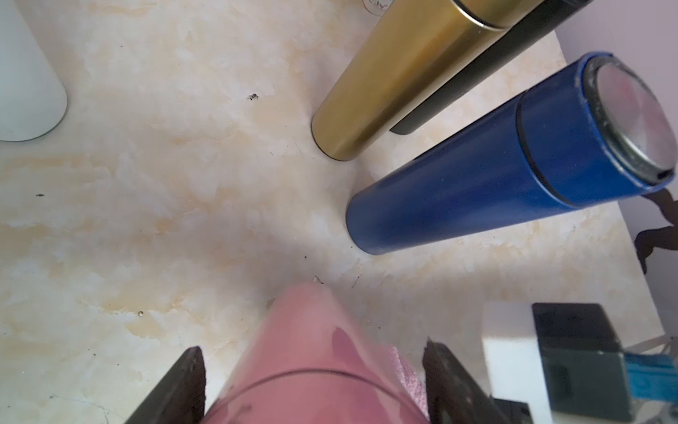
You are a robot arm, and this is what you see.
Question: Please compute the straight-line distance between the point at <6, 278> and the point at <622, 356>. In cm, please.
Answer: 33.6

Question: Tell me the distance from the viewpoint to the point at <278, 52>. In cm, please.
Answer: 33.5

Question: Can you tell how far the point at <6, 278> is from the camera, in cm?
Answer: 20.1

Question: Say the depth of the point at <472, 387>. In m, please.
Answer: 0.080

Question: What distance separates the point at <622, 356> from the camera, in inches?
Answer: 5.0

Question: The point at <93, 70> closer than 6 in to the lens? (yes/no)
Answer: No

